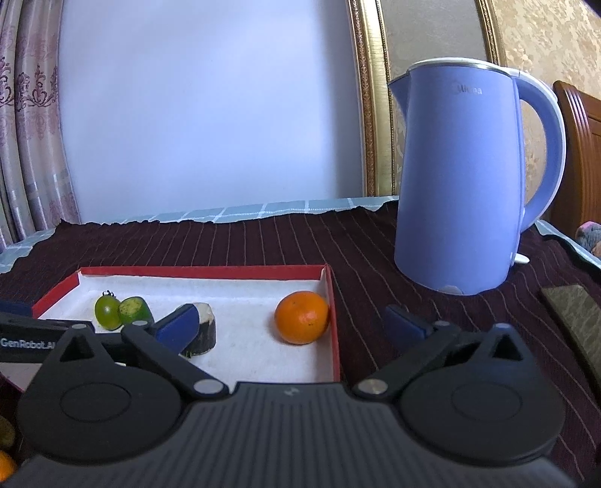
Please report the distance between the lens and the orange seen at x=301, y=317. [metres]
0.20
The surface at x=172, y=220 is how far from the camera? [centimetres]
55
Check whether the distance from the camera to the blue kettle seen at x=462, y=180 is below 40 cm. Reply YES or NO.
YES
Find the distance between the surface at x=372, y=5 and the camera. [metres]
0.47
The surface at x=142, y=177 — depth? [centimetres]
88
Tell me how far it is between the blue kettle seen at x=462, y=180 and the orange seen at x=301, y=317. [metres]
0.18
